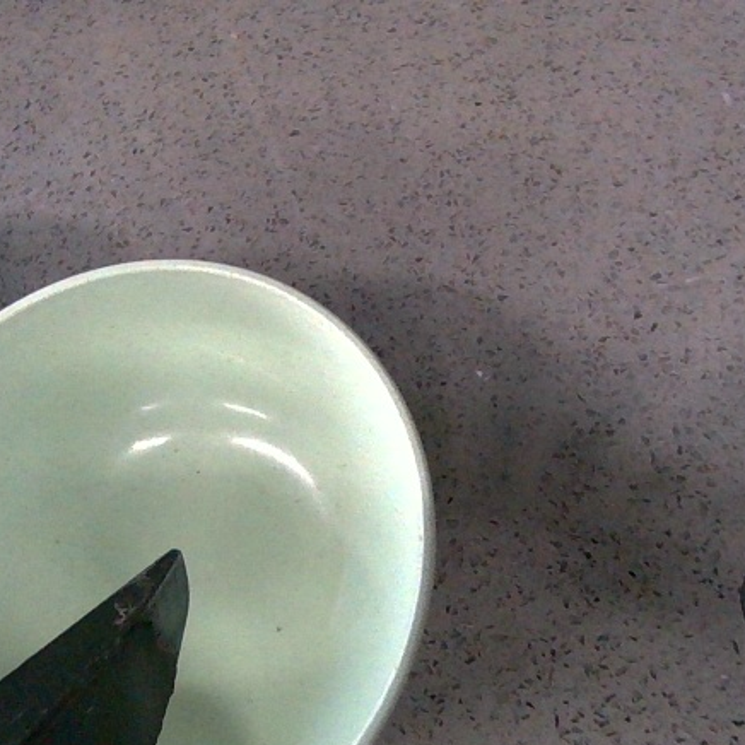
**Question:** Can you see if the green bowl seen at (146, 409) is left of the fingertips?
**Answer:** yep

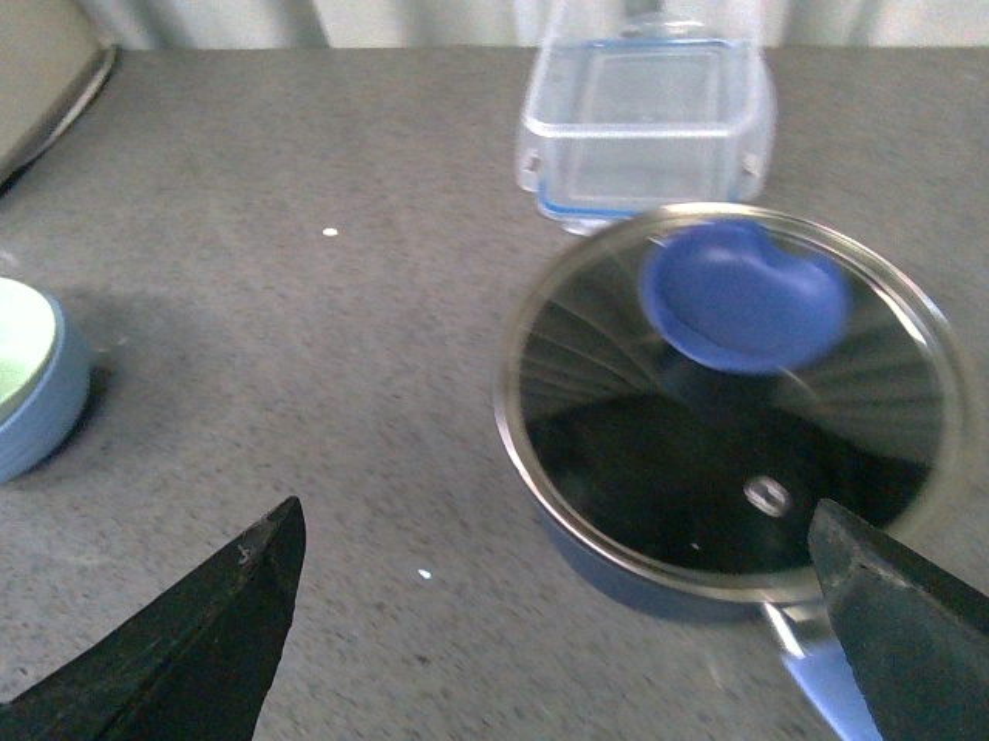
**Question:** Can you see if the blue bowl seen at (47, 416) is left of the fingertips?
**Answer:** yep

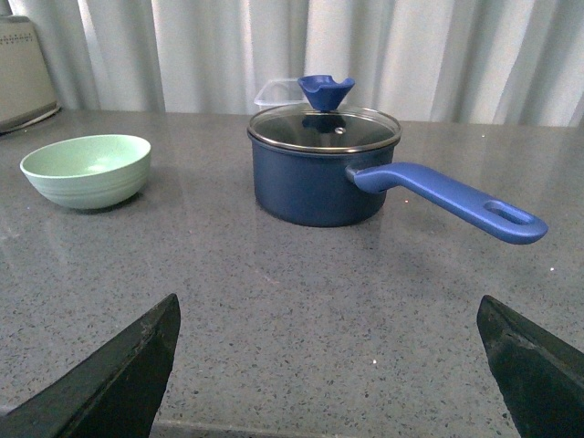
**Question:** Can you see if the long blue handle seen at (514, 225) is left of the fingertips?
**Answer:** nope

